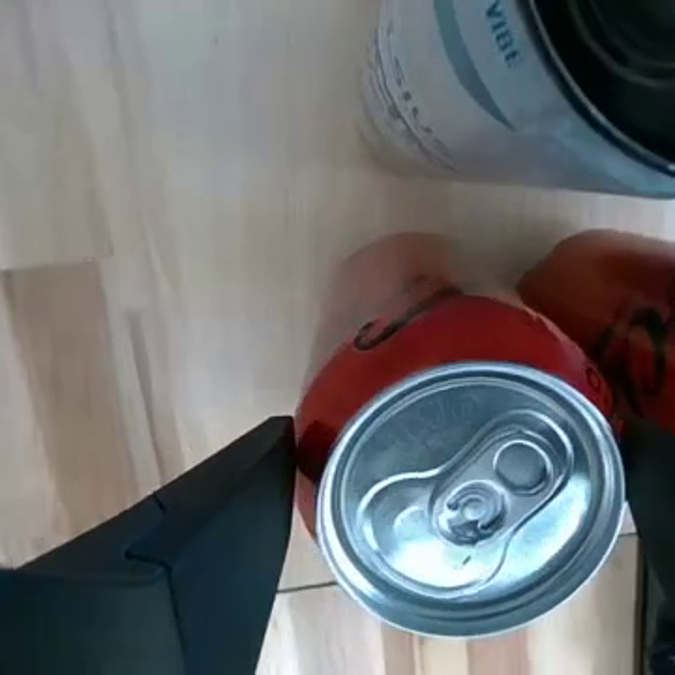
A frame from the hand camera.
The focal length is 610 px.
Q: What about the silver can seen at (647, 77), within 5 centimeters of the jaw tips? Yes or no?
A: No.
